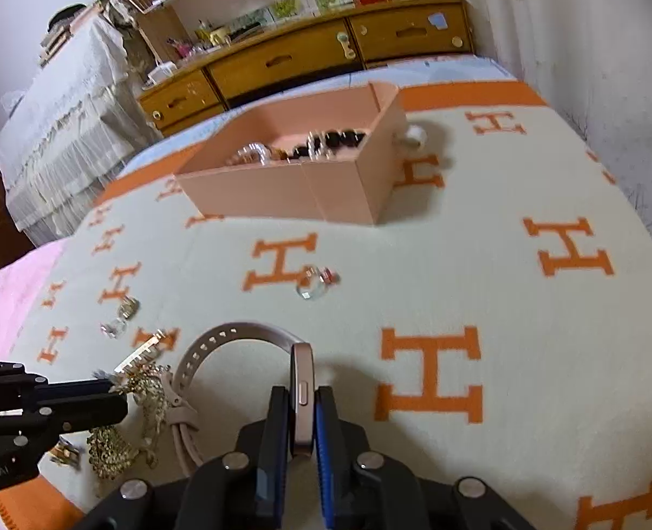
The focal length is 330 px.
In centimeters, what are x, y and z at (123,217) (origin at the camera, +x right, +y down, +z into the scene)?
(-25.7, -6.9, 36.8)

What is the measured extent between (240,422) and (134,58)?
1555 mm

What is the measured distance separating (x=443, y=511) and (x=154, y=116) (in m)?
1.412

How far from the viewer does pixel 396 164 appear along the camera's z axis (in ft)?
0.729

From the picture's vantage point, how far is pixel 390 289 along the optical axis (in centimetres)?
16.8

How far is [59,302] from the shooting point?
298 millimetres

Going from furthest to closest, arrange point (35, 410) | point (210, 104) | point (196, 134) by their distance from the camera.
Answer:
point (210, 104), point (196, 134), point (35, 410)

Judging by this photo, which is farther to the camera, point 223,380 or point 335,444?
point 223,380

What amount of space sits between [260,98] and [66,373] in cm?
106.5

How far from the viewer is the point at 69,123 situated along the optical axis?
108.4 cm

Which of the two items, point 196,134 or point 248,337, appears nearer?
point 248,337

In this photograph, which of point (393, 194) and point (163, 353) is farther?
point (393, 194)

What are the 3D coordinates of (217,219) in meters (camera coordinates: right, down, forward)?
(-0.091, -0.040, 0.270)

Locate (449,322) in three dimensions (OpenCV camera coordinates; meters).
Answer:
(0.058, 0.025, 0.145)

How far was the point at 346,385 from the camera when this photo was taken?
141 mm

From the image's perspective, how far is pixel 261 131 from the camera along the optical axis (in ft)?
1.081

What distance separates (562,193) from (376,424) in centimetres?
18.4

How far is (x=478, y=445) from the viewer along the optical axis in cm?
10.5

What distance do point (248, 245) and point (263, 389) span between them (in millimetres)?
112

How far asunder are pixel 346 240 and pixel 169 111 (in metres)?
1.210

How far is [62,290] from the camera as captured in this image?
1.035 ft

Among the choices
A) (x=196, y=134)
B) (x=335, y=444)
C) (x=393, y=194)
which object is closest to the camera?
(x=335, y=444)

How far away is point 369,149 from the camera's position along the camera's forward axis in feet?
0.602
